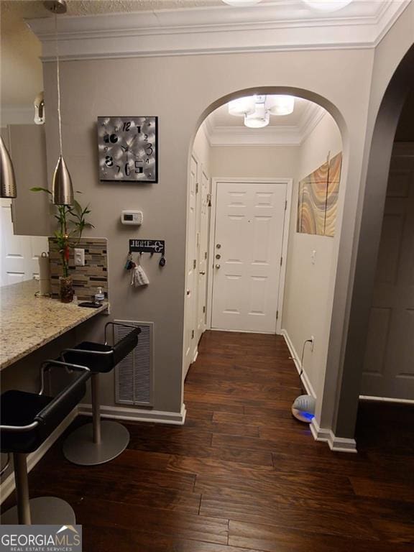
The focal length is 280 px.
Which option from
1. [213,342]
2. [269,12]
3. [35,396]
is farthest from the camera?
[213,342]

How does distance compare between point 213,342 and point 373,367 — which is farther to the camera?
point 213,342

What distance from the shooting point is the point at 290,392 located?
258cm

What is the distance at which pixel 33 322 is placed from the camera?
1483mm

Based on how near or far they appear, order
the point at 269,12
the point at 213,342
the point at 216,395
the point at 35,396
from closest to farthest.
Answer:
the point at 35,396
the point at 269,12
the point at 216,395
the point at 213,342

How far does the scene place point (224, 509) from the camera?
1482mm

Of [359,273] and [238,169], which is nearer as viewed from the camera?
[359,273]

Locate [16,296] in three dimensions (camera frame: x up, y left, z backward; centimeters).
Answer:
(-15, 137, -199)

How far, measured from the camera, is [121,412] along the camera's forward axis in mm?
2152

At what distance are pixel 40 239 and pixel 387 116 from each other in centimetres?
351

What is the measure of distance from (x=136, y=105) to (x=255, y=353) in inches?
109

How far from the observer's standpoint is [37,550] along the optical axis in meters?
1.21

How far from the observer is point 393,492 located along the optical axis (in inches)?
63.5

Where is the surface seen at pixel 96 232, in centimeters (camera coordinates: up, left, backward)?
(31, 79, -198)

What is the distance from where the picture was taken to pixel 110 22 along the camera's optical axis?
171 cm

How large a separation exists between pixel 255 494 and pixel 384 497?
0.74 m

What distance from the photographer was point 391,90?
147 cm

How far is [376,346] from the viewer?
2480 millimetres

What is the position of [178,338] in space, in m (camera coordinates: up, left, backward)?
(-0.46, 0.21, -2.03)

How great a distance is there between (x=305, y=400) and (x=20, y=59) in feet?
11.7

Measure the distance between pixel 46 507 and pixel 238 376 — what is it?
1824 mm

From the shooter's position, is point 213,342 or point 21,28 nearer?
point 21,28

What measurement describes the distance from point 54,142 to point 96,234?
2.26ft
